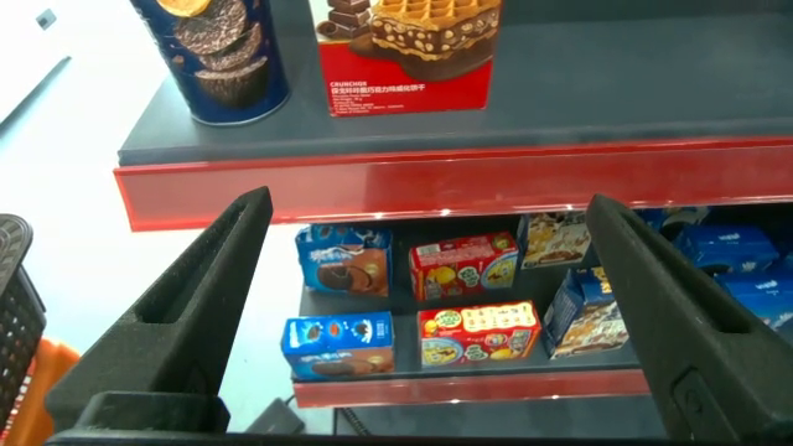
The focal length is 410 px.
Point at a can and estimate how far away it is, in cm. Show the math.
Pixel: (213, 35)
Edge pixels: (169, 66), (275, 42)
Apparent size = √((275 - 169)² + (66 - 42)²) = 109 px
Real size ≈ 6.1 cm
Depth = focal length · real size / apparent size = 410 · 6.1 / 109 = 22.9 cm
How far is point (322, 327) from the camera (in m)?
0.51
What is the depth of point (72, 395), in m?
0.07
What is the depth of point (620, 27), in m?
0.31
